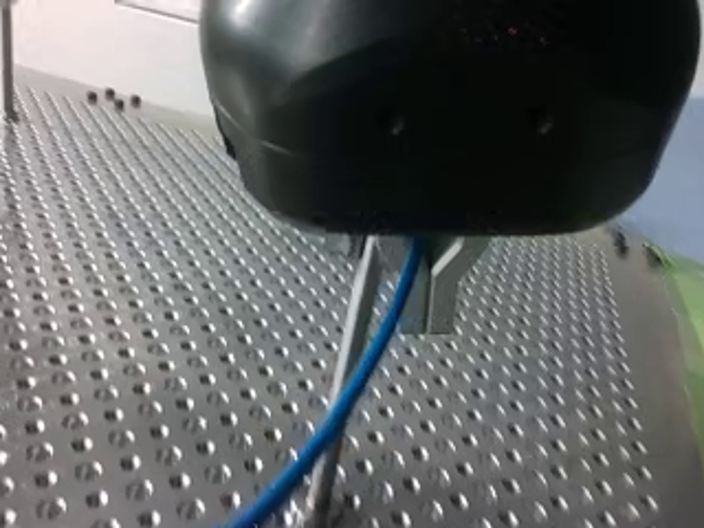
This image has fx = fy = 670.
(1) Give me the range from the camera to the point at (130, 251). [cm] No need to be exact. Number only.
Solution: 40
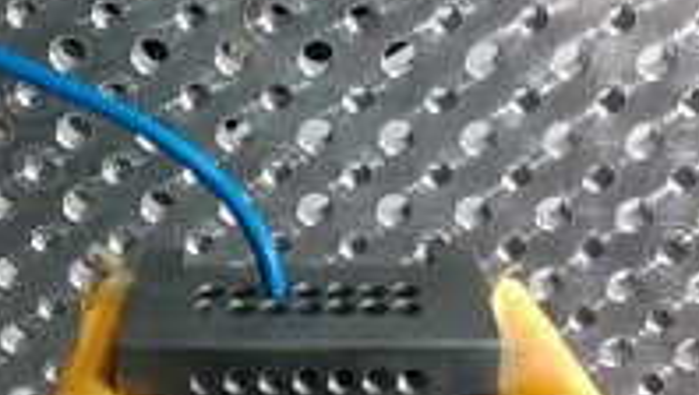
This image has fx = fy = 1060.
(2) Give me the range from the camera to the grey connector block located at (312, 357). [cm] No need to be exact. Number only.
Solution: 12
